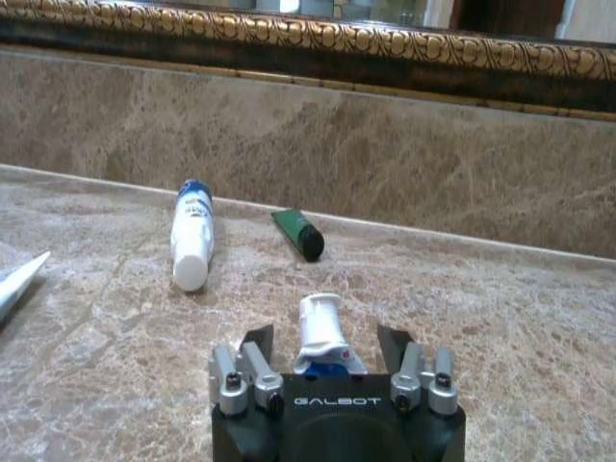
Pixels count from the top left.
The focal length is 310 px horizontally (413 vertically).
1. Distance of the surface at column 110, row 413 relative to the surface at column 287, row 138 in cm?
29.8 cm.
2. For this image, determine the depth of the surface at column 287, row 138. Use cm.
40.6 cm.
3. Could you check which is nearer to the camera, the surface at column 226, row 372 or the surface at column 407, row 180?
The surface at column 226, row 372.
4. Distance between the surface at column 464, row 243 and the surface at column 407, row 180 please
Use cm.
9.3 cm.
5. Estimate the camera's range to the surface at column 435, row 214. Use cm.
40.6 cm.
